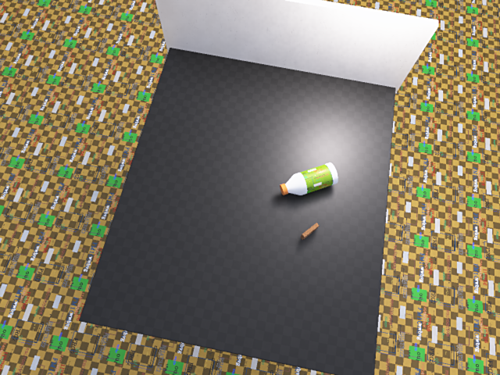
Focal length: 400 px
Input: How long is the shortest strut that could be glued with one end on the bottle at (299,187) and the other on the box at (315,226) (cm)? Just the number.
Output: 8.9
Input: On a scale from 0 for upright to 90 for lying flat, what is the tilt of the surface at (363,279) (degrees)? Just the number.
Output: 90
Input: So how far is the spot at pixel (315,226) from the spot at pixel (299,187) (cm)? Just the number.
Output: 11.4
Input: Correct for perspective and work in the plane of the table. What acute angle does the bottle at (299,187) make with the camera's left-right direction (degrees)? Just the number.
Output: 20
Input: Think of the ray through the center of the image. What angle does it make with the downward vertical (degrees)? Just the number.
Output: 21
